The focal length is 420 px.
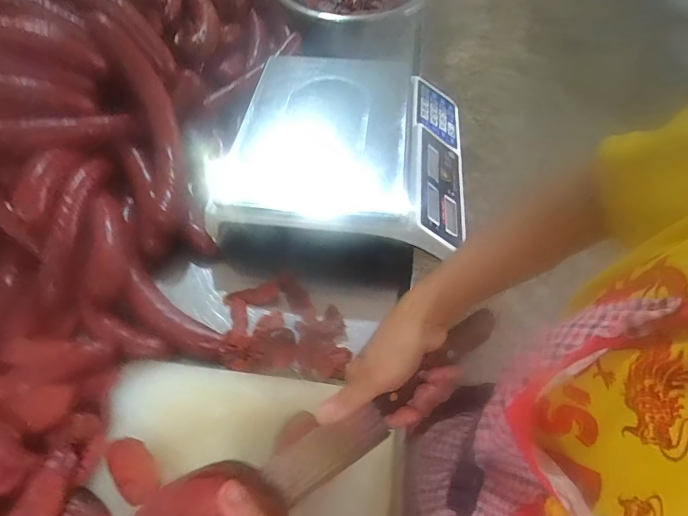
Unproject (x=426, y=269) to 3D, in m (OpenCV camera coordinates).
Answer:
(0.118, 0.016, 0.597)

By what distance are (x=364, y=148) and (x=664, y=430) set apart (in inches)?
18.86

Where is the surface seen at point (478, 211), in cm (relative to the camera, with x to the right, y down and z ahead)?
(60.5, -21.0, 187.7)

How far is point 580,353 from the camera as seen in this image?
206mm

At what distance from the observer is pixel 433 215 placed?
0.519 metres

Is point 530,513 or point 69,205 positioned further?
point 69,205

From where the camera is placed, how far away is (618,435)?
0.205 m

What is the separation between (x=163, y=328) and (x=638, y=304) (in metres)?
0.440

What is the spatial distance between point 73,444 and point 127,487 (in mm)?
65

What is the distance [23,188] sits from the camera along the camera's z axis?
474 mm

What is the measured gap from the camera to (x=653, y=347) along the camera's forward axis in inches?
7.80

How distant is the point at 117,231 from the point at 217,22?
41.6cm

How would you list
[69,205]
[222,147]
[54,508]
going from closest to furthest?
[54,508] → [69,205] → [222,147]

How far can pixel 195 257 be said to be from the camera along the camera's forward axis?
0.554 meters

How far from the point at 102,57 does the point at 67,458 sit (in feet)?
1.582

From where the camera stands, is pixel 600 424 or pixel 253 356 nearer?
pixel 600 424

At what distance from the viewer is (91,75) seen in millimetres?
548

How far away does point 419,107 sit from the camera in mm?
645

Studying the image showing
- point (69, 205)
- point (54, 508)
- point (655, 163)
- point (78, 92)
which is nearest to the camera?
point (655, 163)

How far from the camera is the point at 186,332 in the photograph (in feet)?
1.528

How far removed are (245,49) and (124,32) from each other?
0.230 m

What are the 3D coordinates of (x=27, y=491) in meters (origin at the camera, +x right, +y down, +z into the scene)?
(-0.264, 0.195, 0.348)

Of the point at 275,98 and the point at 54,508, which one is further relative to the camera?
the point at 275,98
